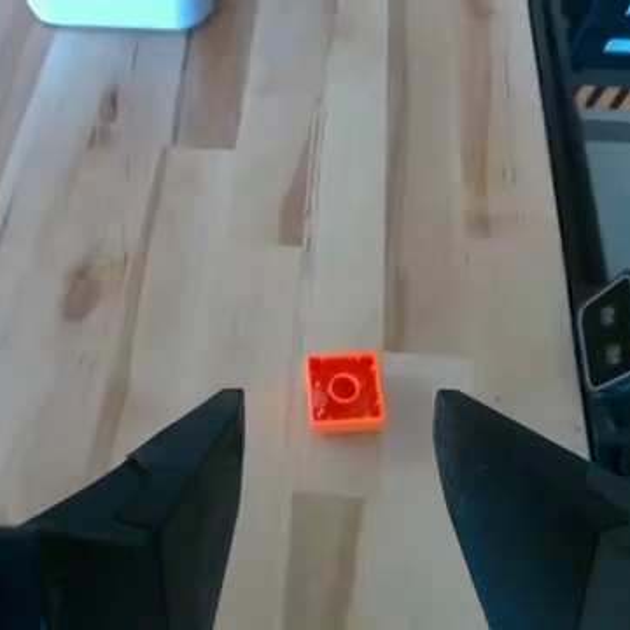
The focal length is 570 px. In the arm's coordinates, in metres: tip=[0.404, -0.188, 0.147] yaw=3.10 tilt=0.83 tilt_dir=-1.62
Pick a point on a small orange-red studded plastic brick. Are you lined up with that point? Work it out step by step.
Small orange-red studded plastic brick: pixel (340, 373)
Going straight down, the gripper lands at: (322, 526)
Gap right in the picture ~ 0.008 m
Gap up in the picture ~ 0.061 m
Picture right, in the arm's axes = (cos(yaw), sin(yaw)) = (cos(3.10), sin(3.10)) = (-0.999, 0.042)
Picture up, in the arm's axes = (-sin(yaw), cos(yaw)) = (-0.042, -0.999)
Move = gap right * picture right + gap up * picture up = 0.008 * (-0.999, 0.042) + 0.061 * (-0.042, -0.999) = (-0.011, -0.061) m
Goal = tip + move = (0.404, -0.188) + (-0.011, -0.061) = (0.393, -0.249) m
Distance to move = sqrt((-0.011)**2 + (-0.061)**2) = 0.062 m
Lined up (within 0.02 m)? 0.062 >= 0.02, so no
